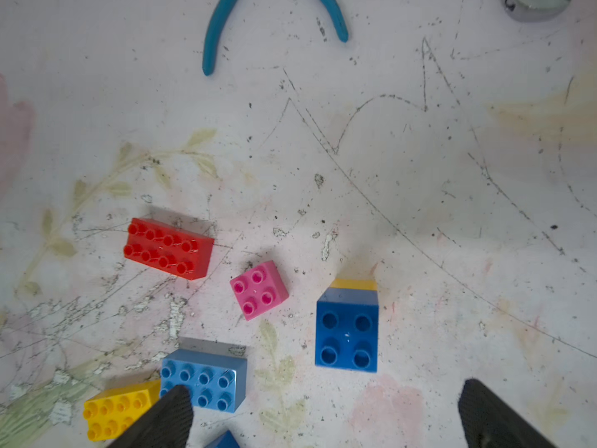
Sighting down the gripper, is the pink brick near x=261, y=292 within 4cm of that line? -> No
What about the dark blue brick near x=347, y=312, within 6cm of the jaw tips? -> Yes
Is the yellow brick near x=113, y=410 left or right of the robot hand? Reply in plain English. -> Should be left.
Question for the scene: gripper goes 6.1cm ahead in its facing direction — is the yellow brick near x=113, y=410 still beyond it? -> Yes
If the hand keeps moving straight where it points, how far until the fingertips are level with the pink brick near x=261, y=292? Reply in plain English. -> Close to 10.8cm.
